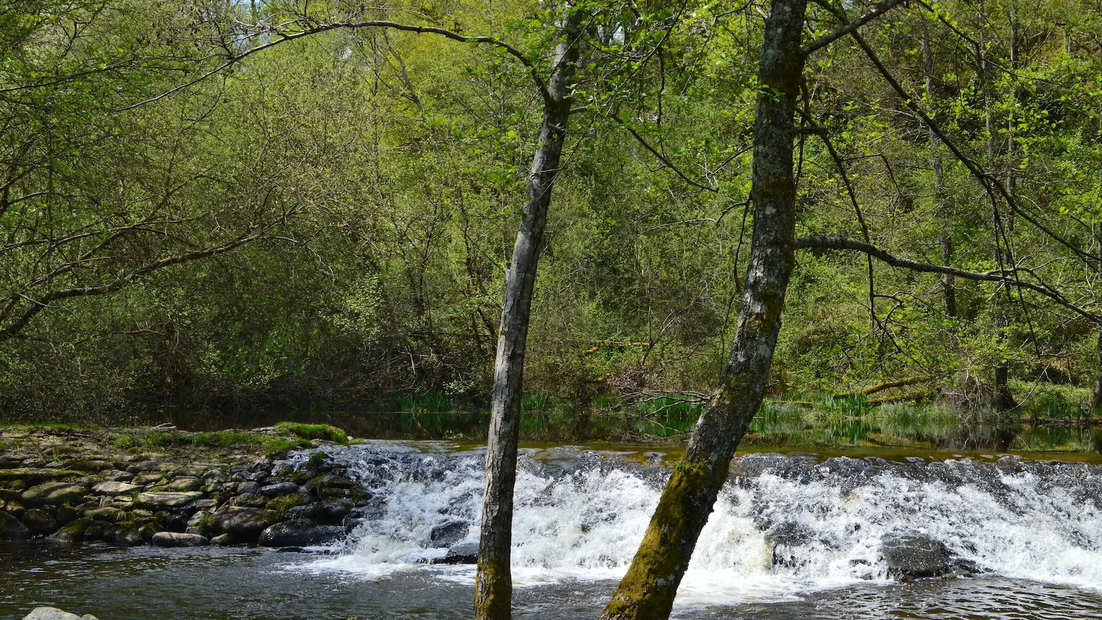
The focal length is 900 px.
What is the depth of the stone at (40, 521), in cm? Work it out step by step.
Endpoints: (22, 521), (57, 522)
Physical size ≈ 39.1 cm
Size in pixels = √((57 - 22)² + (522 - 521)²) = 35 px
Depth = focal length · physical size / size in pixels = 900 · 39.1 / 35 = 1005.4 cm
